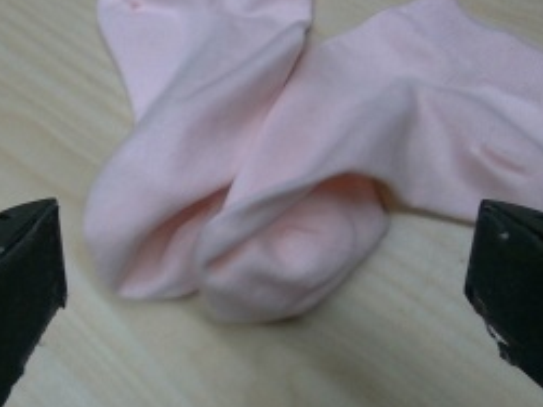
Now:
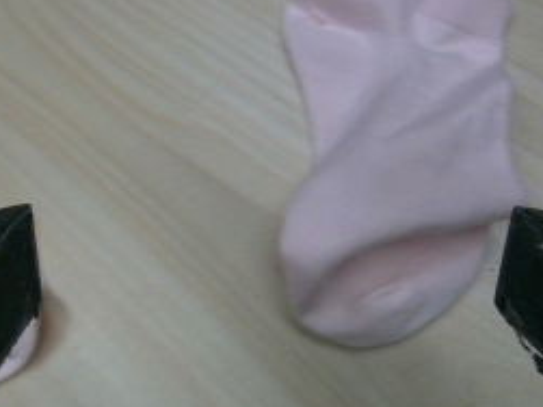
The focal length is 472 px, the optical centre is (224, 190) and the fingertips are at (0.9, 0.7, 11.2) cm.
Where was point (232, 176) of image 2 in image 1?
[40, 159]
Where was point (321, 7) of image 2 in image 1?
out of view
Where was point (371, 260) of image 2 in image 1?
[180, 230]
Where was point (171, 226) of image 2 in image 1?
out of view
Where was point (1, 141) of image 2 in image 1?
out of view
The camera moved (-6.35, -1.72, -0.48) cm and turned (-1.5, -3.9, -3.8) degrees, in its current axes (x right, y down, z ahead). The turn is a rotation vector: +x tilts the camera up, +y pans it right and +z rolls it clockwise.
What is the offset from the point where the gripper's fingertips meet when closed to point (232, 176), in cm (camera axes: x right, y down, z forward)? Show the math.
Same point in image 1: (40, 159)
Lens distortion: small
With the camera's turn undone = (40, 159) rotated by (1.5, 3.9, 3.8) degrees = (78, 137)
Disparity in x = 78 - 232 = -154 px
Pixels from centre = 78 - 224 = -146 px
Depth = (focal length * move right - pixels from centre * move ahead) / disparity = (472 * (-6.35) - (-146) * (-0.48)) / (-154) = (-2997.2 - 70.08) / (-154) = -3067.28 / (-154) = 19.9 cm
Right of the camera = (x - centre x) * depth / focal length = (232 - 224) * 19.9 / 472 = 0.3 cm
Down from the camera = (y - centre y) * depth / focal length = (176 - 190) * 19.9 / 472 = -0.6 cm
From the fingertips = (right, down, depth) - fingertips = (0.3, -0.6, 19.9) - (0.9, 0.7, 11.2) = (-0.6, -1.3, 8.7) cm
Would the fingertips close on that exact spot? no
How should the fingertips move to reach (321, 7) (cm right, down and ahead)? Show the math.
Same point in image 1: out of view, so can't triangulate
Estimated depth ≈ 21.4 cm
Right of the camera = (x - centre x) * depth / focal length = (321 - 224) * 21.4 / 472 = 4.4 cm
Down from the camera = (y - centre y) * depth / focal length = (7 - 190) * 21.4 / 472 = -8.3 cm
From the fingertips = (right, down, depth) - fingertips = (4.4, -8.3, 21.4) - (0.9, 0.7, 11.2) = (3.5, -9.0, 10.2) cm
Would the fingertips close on that exact spot? no
